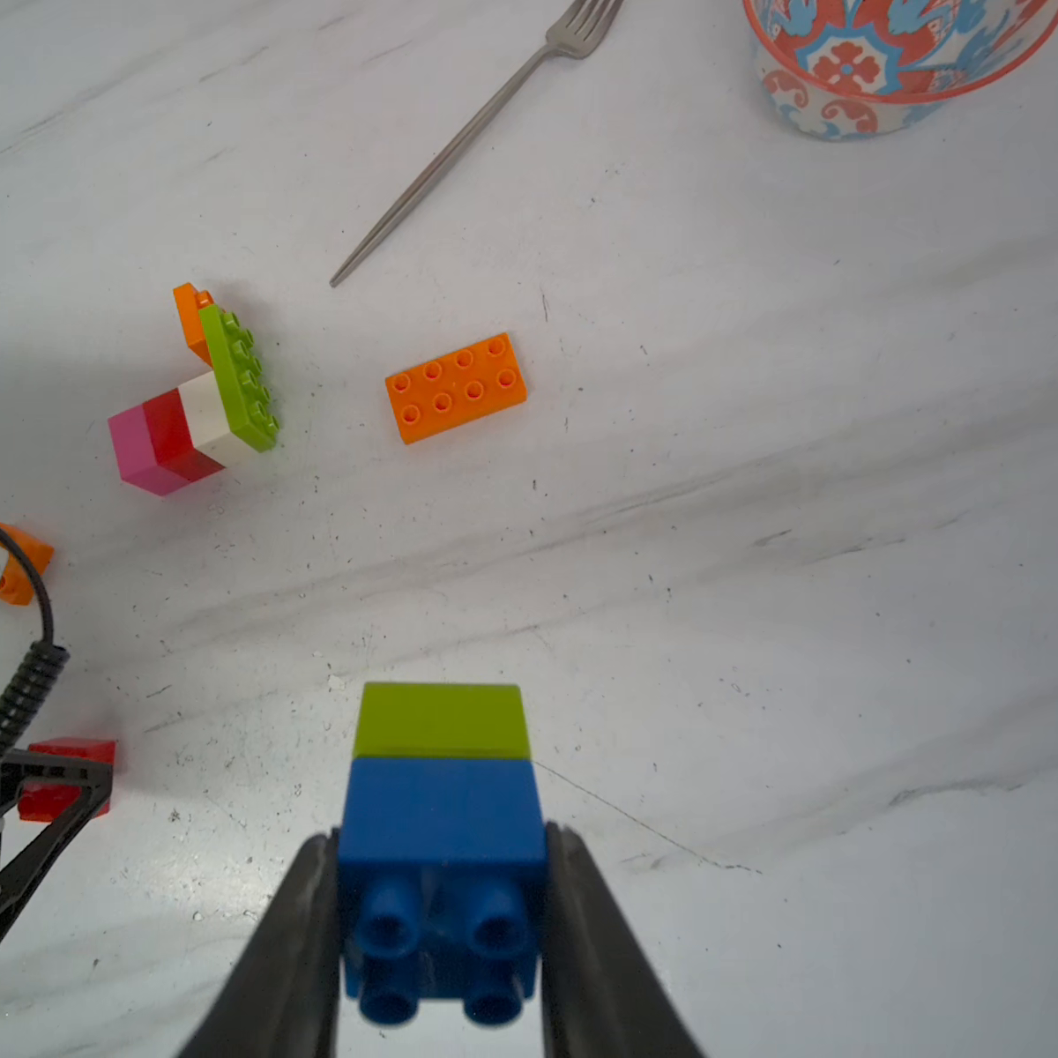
real length of the orange brick near column 451, row 391 = 0.063 metres
width across the orange brick near column 451, row 391 = 0.033 metres
range the blue lego brick near column 440, row 843 to the lime green brick near column 463, row 721 = 0.024 metres
greater camera distance (the blue lego brick near column 440, row 843, the orange brick near column 451, row 391) = the orange brick
the lime green brick near column 463, row 721 distance from viewpoint = 0.108 metres
